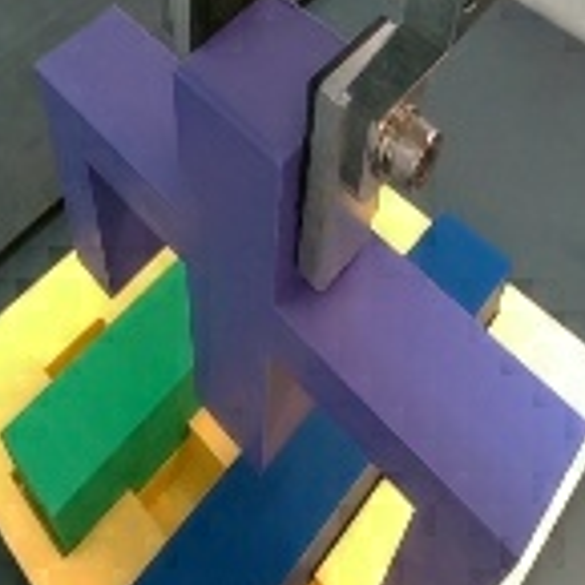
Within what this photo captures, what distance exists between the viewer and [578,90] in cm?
48.4

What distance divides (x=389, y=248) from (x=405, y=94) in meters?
0.05

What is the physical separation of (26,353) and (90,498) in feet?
0.26

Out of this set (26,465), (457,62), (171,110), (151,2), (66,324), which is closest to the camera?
(171,110)

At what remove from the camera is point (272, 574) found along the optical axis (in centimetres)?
21.6

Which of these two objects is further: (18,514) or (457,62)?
(457,62)

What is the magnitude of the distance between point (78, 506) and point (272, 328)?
0.12 metres

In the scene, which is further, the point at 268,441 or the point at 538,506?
the point at 268,441

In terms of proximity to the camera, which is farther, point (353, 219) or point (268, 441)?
point (268, 441)

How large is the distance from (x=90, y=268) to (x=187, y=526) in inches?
3.13

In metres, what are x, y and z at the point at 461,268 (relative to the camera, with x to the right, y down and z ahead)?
(0.074, -0.008, 0.287)

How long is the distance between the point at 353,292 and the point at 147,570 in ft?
0.37

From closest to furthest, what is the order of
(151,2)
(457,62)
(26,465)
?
(26,465) < (151,2) < (457,62)

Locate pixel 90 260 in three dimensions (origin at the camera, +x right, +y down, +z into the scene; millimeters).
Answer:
(-74, -9, 226)

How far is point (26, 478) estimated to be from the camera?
0.752 feet

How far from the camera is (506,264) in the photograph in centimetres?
29.0

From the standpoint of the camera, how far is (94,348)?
25.6cm

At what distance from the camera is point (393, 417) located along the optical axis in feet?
0.46

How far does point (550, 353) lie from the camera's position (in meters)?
0.30

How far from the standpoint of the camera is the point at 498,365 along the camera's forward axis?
147mm

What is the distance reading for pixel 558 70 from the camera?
49.5cm

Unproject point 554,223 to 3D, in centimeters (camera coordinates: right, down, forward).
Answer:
(16.5, -3.2, 41.8)

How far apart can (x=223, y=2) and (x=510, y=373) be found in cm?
8.8
